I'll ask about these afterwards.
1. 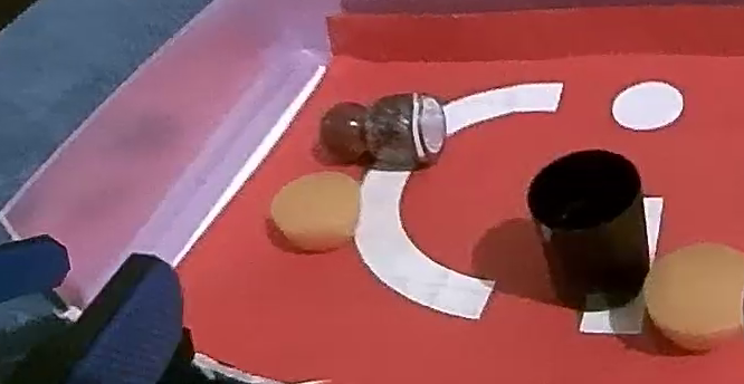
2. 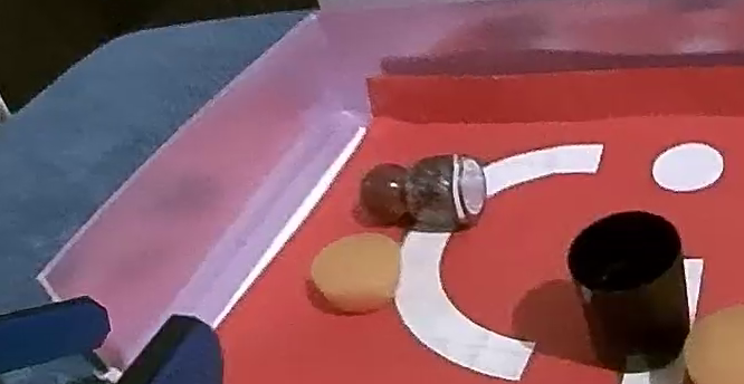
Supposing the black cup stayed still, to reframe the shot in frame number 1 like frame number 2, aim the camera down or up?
up
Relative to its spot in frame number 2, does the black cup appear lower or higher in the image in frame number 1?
higher
